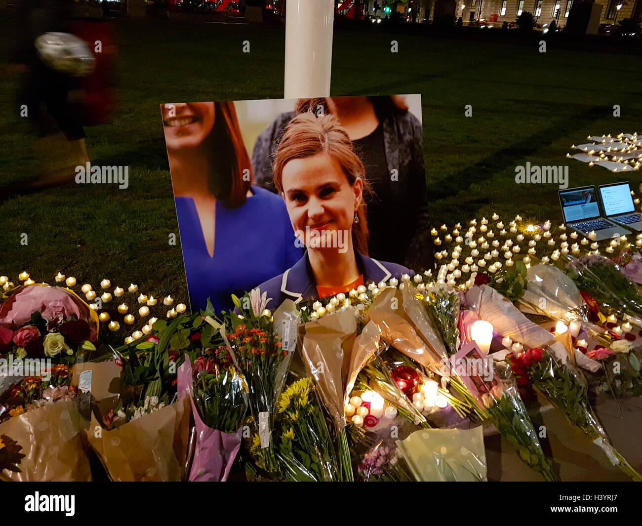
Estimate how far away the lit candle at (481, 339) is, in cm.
261.9
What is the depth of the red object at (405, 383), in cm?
242.0
